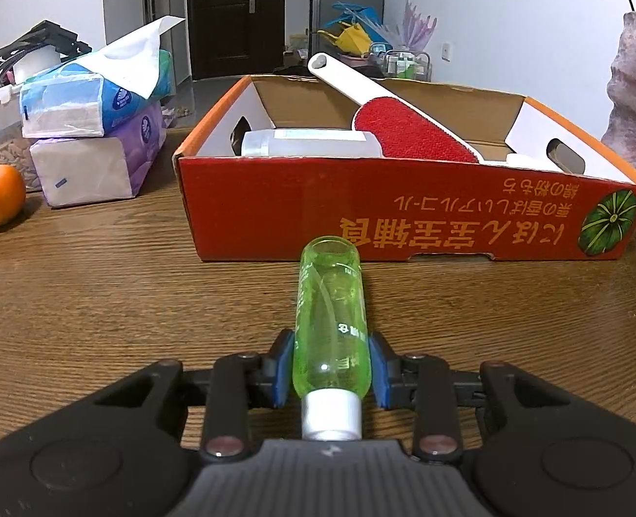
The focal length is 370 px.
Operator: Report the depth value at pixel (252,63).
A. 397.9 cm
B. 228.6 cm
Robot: A.
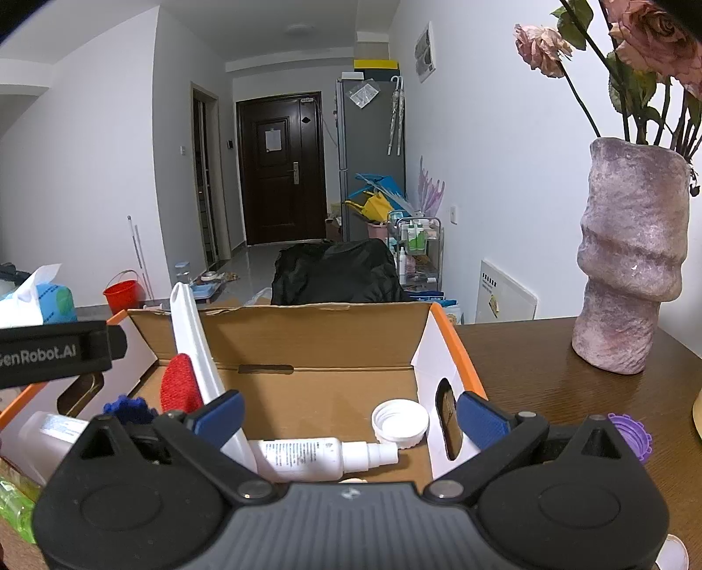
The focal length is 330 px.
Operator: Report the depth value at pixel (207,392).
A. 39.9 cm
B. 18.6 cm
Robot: B.
